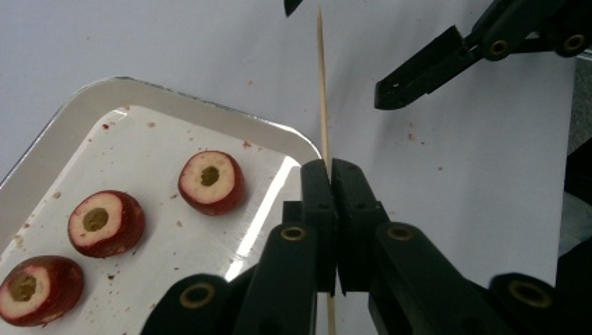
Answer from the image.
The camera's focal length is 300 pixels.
which of the point at column 467, row 164 and the point at column 386, row 97 does the camera see from farther away
A) the point at column 467, row 164
B) the point at column 386, row 97
A) the point at column 467, row 164
What's the z-distance of the point at column 434, row 191 from the camera?
A) 9.3 in
B) 6.2 in
B) 6.2 in
Camera-to-point at column 240, row 101 range?
A) 3.6 in
B) 14.6 in
C) 7.2 in
D) 1.8 in
C) 7.2 in
I'd like to know which is nearer the camera: the point at column 401, row 257 or the point at column 388, row 117.
A) the point at column 388, row 117
B) the point at column 401, row 257
B) the point at column 401, row 257
The point at column 408, row 205 is less than 8 in from camera, true?
A) Yes
B) No
A) Yes
